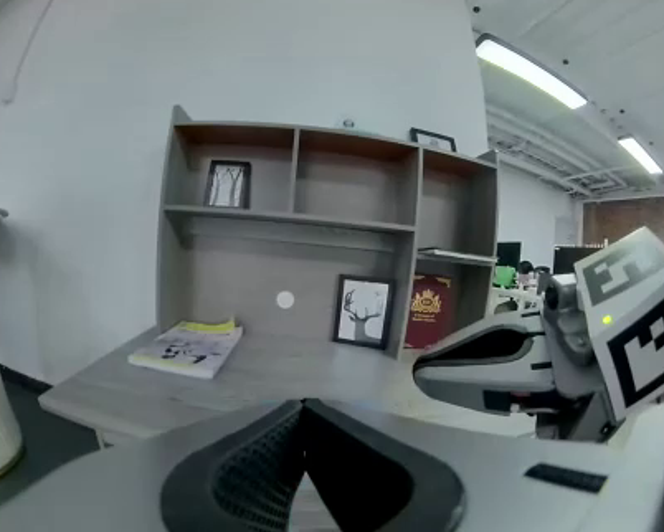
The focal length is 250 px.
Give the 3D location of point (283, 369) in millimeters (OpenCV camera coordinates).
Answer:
(-101, 222, 501)

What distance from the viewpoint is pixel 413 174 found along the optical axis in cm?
62.3

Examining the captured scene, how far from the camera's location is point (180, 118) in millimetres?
512

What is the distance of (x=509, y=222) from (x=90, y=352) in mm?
4929

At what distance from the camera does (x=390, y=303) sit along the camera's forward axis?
2.257 feet

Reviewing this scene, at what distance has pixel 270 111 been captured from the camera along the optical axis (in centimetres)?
64.9

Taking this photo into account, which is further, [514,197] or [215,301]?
[514,197]

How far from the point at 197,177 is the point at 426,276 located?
2.351 ft

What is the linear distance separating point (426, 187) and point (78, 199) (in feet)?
3.685

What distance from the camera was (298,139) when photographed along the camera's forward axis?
543mm

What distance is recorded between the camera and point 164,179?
1.621 feet

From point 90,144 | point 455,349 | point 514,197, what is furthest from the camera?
point 514,197

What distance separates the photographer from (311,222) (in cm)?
61.5

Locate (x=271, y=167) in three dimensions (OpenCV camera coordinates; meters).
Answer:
(-0.165, -0.279, 0.663)

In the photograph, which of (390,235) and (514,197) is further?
(514,197)

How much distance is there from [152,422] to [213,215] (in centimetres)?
48.5

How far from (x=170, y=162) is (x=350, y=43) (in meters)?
0.684

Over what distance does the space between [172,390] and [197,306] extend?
0.347 m

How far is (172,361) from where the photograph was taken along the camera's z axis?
1.354 ft

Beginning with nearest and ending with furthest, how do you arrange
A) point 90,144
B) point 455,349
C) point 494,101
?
point 455,349, point 90,144, point 494,101

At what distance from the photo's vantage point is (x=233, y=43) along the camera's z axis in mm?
610

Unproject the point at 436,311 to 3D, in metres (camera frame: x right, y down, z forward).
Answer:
(0.314, 0.133, 0.725)

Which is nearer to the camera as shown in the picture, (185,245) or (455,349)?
(455,349)
